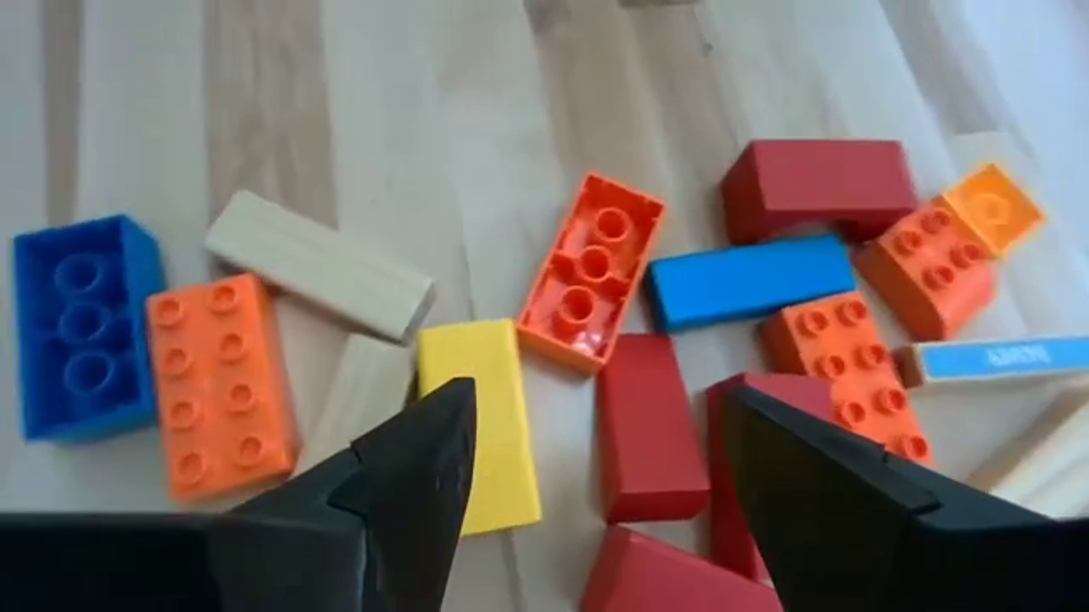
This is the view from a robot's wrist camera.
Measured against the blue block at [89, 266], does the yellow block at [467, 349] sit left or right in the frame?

right

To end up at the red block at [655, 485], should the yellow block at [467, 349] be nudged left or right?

right

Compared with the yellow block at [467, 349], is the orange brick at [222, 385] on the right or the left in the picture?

left

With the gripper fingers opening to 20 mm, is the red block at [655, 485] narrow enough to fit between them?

no

